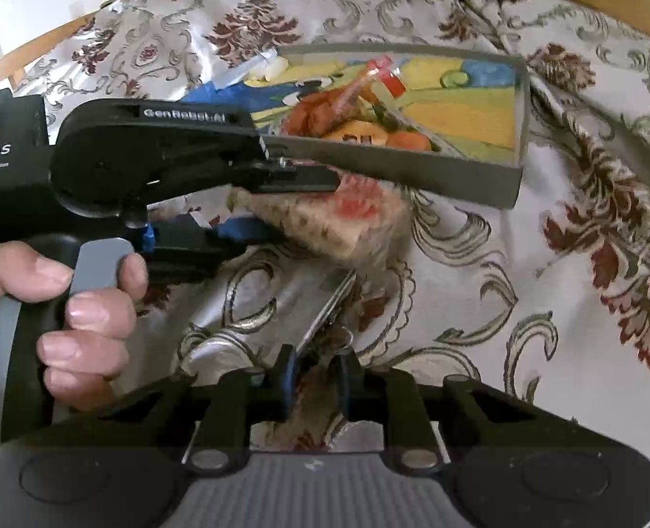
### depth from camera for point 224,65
The depth is 0.479m.

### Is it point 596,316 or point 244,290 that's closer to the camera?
Pretty sure it's point 596,316.

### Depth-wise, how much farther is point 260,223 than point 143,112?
0.092m, approximately.

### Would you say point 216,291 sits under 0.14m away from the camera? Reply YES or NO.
NO

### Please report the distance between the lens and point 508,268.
It's roughly 0.191m from the lens.

